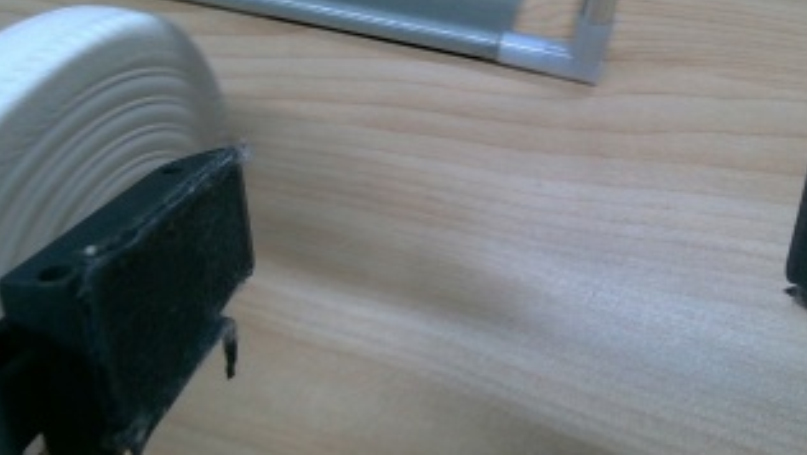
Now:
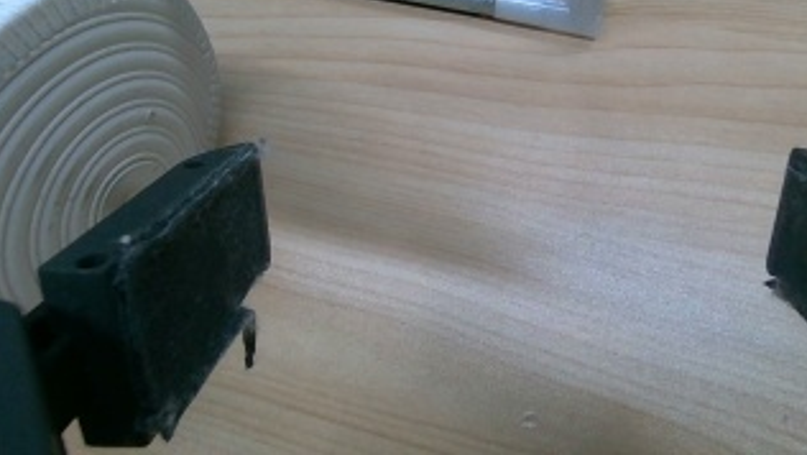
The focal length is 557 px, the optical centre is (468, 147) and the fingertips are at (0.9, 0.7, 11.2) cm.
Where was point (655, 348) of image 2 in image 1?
[656, 400]
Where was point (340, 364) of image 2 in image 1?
[346, 416]
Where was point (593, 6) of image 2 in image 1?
[595, 53]
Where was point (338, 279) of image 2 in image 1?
[343, 328]
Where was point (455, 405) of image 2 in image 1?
out of view
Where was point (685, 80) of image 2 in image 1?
[684, 127]
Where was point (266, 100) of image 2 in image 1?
[271, 142]
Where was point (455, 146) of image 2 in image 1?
[458, 192]
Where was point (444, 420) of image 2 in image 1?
out of view
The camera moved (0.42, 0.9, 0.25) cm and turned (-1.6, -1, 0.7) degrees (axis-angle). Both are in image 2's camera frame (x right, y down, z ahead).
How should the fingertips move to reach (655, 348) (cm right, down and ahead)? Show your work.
Same point in image 1: (656, 400)
Lens distortion: small
Without the rotation = (656, 400) rotated by (1.6, 1, -0.7) degrees = (668, 381)
Shift in y = 381 - 348 = 33 px
Pixels from centre = 381 - 147 = 234 px
Depth = (focal length × move down - pixels from centre × move ahead) / shift = (557 × 0.9 - 234 × 0.25) / 33 = (501.3 - 58.5) / 33 = 442.8 / 33 = 13.4 cm
Right of the camera = (x - centre x) × depth / focal length = (655 - 468) × 13.4 / 557 = 4.5 cm
Down from the camera = (y - centre y) × depth / focal length = (348 - 147) × 13.4 / 557 = 4.8 cm
From the fingertips = (right, down, depth) - fingertips = (4.5, 4.8, 13.4) - (0.9, 0.7, 11.2) = (3.6, 4.1, 2.2) cm
Would the fingertips close on that exact spot? no
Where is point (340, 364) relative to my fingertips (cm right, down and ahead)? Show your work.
Same point in image 1: (346, 416)
Lens distortion: small
Without the rotation = (346, 416) rotated by (1.6, 1, -0.7) degrees = (361, 398)
Shift in y = 398 - 364 = 34 px
Pixels from centre = 398 - 147 = 251 px
Depth = (focal length × move down - pixels from centre × move ahead) / shift = (557 × 0.9 - 251 × 0.25) / 34 = (501.3 - 62.75) / 34 = 438.55 / 34 = 12.9 cm
Right of the camera = (x - centre x) × depth / focal length = (340 - 468) × 12.9 / 557 = -3.0 cm
Down from the camera = (y - centre y) × depth / focal length = (364 - 147) × 12.9 / 557 = 5.0 cm
From the fingertips = (right, down, depth) - fingertips = (-3.0, 5.0, 12.9) - (0.9, 0.7, 11.2) = (-3.9, 4.3, 1.7) cm
Would the fingertips close on that exact spot? no
